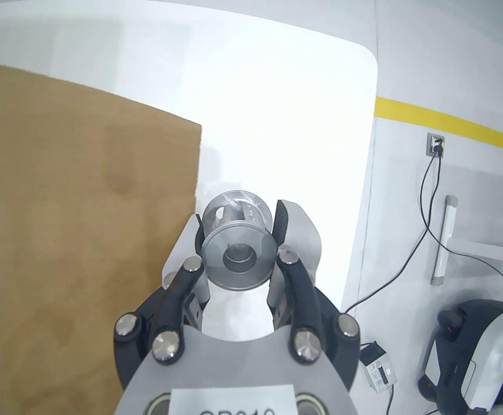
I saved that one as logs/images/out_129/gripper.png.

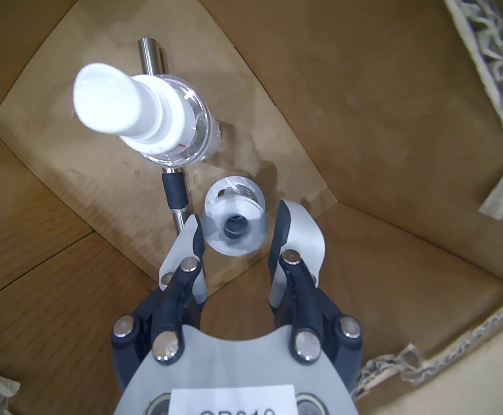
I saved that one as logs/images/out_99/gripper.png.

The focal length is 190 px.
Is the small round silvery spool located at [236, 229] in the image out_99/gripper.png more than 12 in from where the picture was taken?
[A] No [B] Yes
A

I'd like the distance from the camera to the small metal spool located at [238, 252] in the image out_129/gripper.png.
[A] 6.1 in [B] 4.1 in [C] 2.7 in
B

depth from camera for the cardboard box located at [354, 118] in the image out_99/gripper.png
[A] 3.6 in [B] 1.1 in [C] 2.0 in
A

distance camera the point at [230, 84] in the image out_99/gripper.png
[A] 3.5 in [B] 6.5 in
B

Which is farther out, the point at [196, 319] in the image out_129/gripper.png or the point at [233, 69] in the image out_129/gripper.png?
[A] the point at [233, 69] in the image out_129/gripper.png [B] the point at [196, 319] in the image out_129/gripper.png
A

